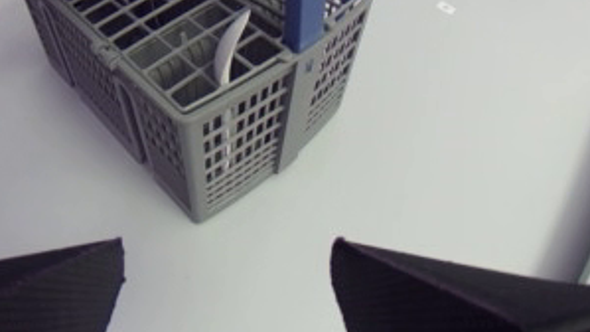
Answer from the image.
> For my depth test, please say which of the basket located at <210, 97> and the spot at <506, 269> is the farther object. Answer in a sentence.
The spot at <506, 269> sits farther back.
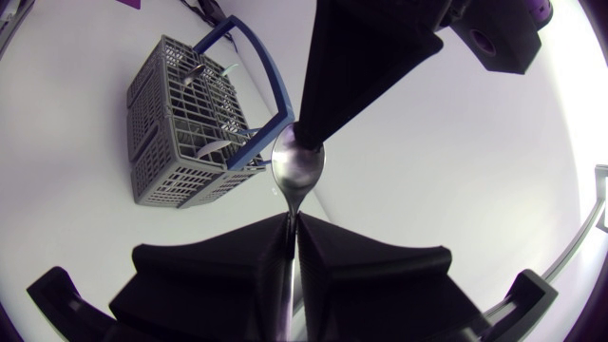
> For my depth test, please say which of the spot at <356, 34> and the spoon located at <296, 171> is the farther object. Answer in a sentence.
The spoon located at <296, 171> sits farther back.
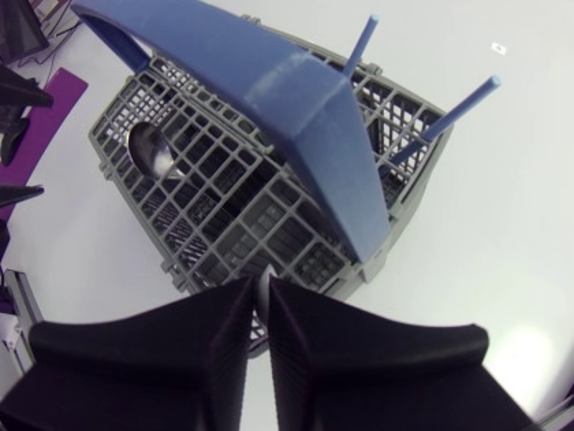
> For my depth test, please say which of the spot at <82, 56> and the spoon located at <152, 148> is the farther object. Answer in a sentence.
The spot at <82, 56> sits farther back.
